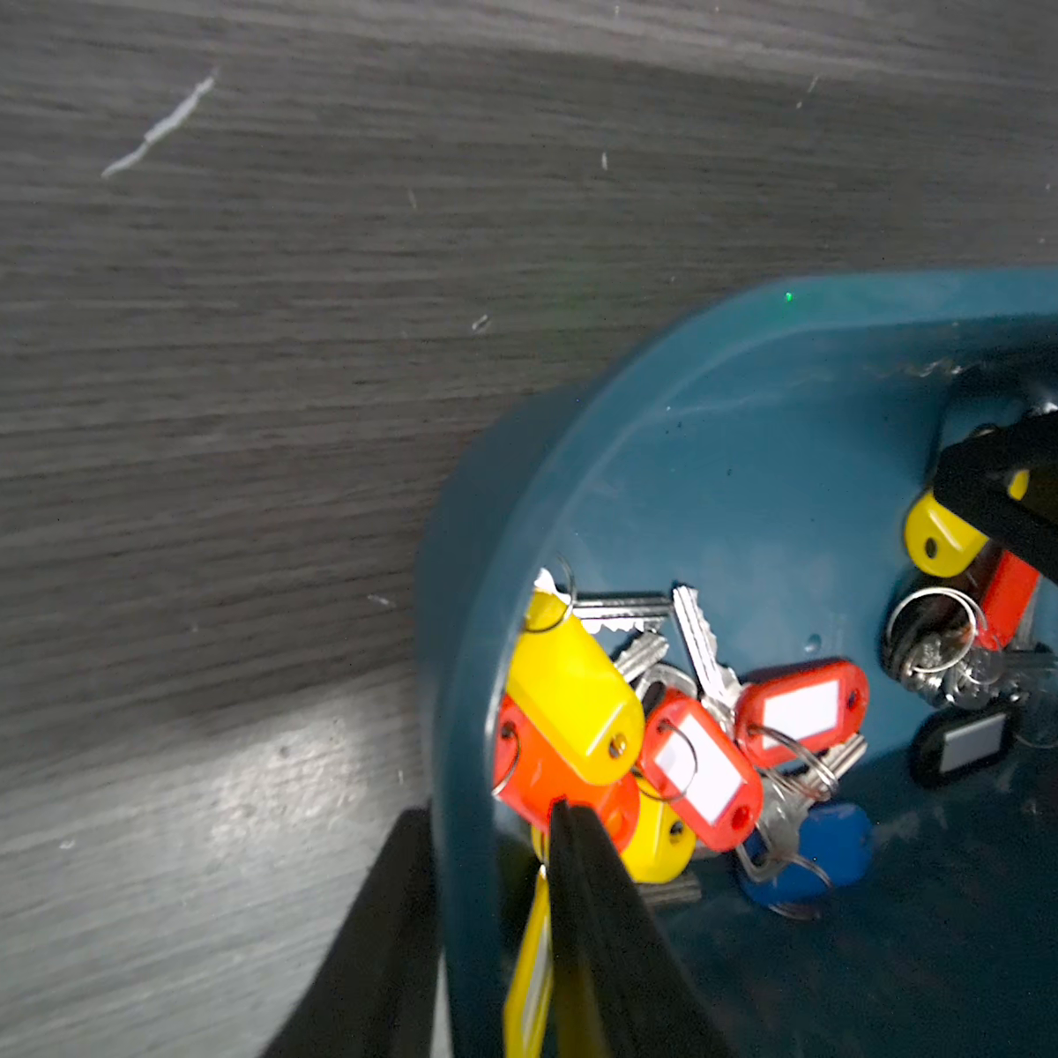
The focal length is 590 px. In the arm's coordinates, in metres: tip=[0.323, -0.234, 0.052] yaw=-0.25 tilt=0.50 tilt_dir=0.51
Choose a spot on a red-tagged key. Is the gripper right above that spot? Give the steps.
Red-tagged key: at (697, 769)
Spot straight below the gripper: (418, 743)
Error right in the image ≈ 0.058 m
Error up in the image ≈ -0.007 m
Image right, in the arm's axes = (cos(yaw), sin(yaw)) = (cos(-0.25), sin(-0.25)) = (0.969, -0.247)
Image up, in the arm's axes = (-sin(yaw), cos(yaw)) = (0.247, 0.969)
Move = error right × image right + error up × image up = 0.058 × (0.969, -0.247) + (-0.007) × (0.247, 0.969) = (0.054, -0.021) m
Goal = tip + move = (0.323, -0.234) + (0.054, -0.021) = (0.377, -0.255) m
Length of the move = √(0.054² + (-0.021)²) = 0.058 m
Lined up (within 0.02 m)? 0.058 ≥ 0.02, so no
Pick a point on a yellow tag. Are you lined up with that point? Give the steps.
Yellow tag: at (569, 689)
Spot straight below the gripper: (418, 743)
Error right in the image ≈ 0.022 m
Error up in the image ≈ 0.017 m
Image right, in the arm's axes = (cos(yaw), sin(yaw)) = (cos(-0.25), sin(-0.25)) = (0.969, -0.247)
Image up, in the arm's axes = (-sin(yaw), cos(yaw)) = (0.247, 0.969)
Move = error right × image right + error up × image up = 0.022 × (0.969, -0.247) + 0.017 × (0.247, 0.969) = (0.026, 0.011) m
Goal = tip + move = (0.323, -0.234) + (0.026, 0.011) = (0.349, -0.223) m
Length of the move = √(0.026² + 0.011²) = 0.028 m
Lined up (within 0.02 m)? 0.028 ≥ 0.02, so no
